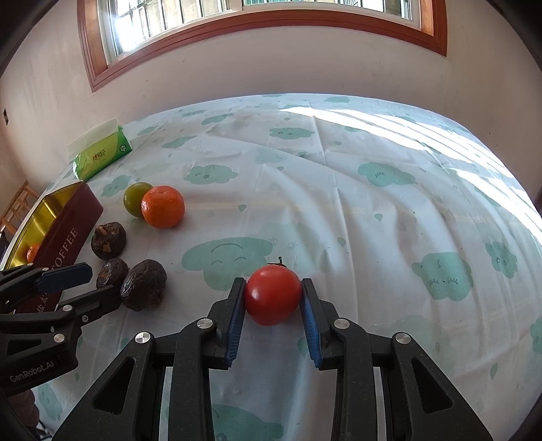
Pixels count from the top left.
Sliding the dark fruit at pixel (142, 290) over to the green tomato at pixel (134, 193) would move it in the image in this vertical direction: up.
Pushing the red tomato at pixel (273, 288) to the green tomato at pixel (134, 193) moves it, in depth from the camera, farther
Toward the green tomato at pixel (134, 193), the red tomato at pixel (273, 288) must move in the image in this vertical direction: up.
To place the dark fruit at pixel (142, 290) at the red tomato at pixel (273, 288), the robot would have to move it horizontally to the right in the image.
